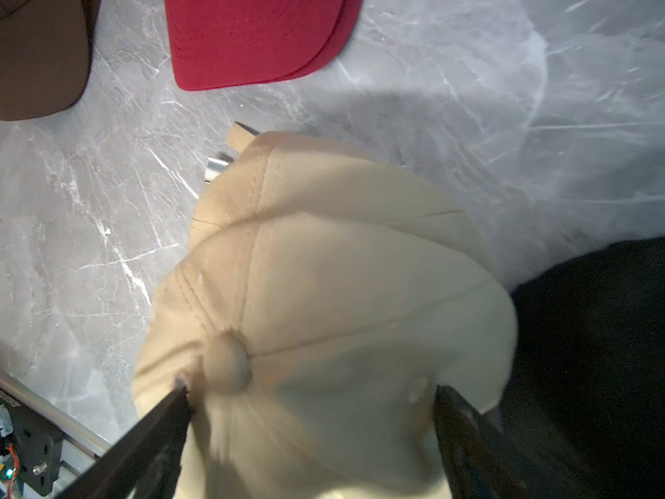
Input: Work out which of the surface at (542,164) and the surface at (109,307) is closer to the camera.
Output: the surface at (542,164)
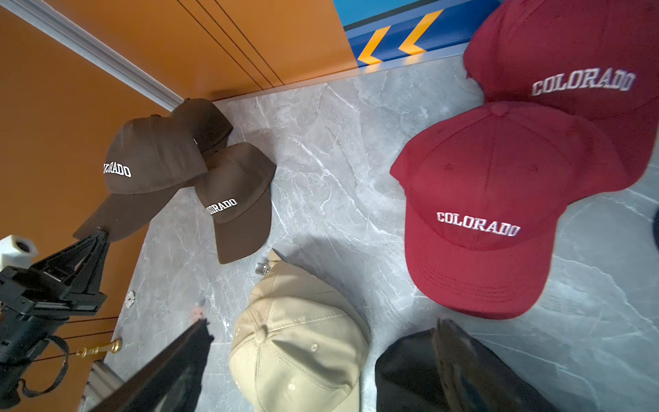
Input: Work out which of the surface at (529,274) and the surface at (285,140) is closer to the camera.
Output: the surface at (529,274)
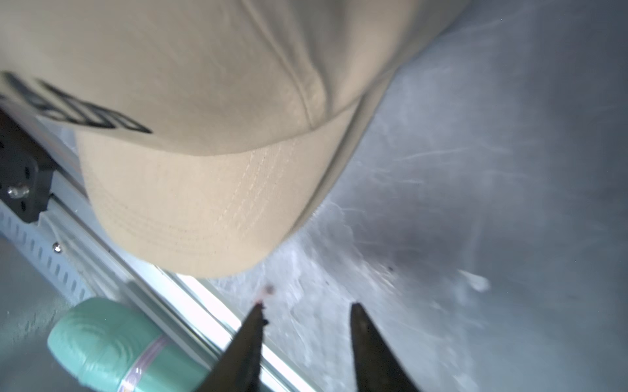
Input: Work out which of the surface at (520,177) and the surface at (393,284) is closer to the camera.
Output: the surface at (520,177)
